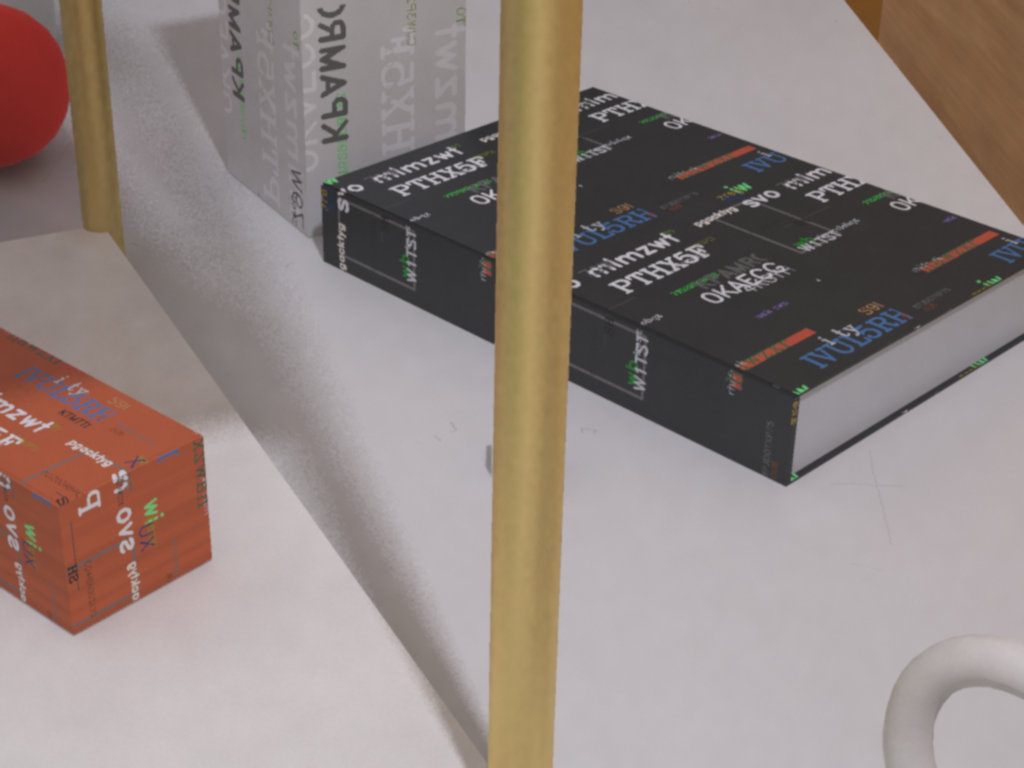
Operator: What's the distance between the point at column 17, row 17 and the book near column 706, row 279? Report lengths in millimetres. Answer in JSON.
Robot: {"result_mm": 298}
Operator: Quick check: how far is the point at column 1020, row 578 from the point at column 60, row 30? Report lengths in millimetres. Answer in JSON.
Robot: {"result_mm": 557}
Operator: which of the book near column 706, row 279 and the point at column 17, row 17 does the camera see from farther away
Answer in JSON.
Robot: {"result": "point at column 17, row 17"}
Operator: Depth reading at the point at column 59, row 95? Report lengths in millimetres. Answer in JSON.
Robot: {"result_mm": 703}
